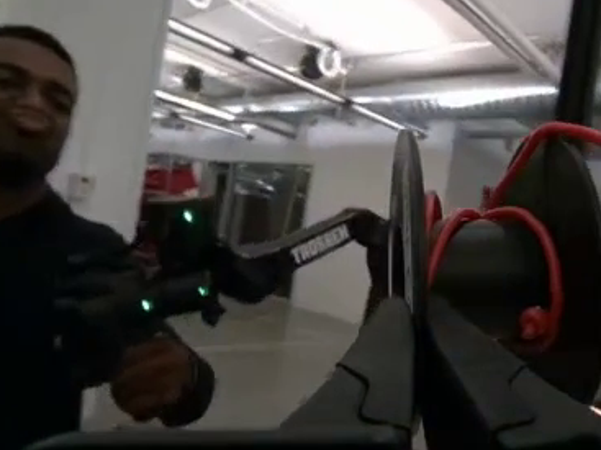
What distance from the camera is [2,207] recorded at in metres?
0.73

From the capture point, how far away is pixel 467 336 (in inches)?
3.23

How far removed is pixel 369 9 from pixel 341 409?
4.42 m

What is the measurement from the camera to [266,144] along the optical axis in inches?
241.68

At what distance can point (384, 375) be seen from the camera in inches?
2.73

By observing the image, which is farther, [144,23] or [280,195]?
[280,195]

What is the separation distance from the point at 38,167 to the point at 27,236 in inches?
3.64

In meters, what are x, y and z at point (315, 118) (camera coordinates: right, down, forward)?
(0.181, -1.184, 5.952)

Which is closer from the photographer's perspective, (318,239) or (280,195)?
(318,239)

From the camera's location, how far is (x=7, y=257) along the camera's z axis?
72.3cm

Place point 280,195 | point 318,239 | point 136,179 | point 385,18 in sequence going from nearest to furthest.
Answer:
point 318,239
point 136,179
point 385,18
point 280,195

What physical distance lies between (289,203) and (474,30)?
2794mm

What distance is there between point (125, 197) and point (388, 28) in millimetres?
2873

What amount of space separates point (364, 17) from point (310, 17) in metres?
0.48

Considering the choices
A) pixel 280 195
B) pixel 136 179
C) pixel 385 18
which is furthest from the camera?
pixel 280 195

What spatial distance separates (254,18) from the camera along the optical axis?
15.292 ft

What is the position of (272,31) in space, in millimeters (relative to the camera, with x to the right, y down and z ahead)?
(-236, -1739, 4851)

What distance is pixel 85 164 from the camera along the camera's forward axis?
232.8 centimetres

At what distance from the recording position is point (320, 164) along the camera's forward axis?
5.94 meters

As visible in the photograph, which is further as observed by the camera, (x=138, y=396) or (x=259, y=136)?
(x=259, y=136)

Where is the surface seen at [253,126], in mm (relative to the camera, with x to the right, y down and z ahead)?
(-517, -1114, 6145)

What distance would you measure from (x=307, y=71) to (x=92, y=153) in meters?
3.19

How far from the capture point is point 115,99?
2.43 m
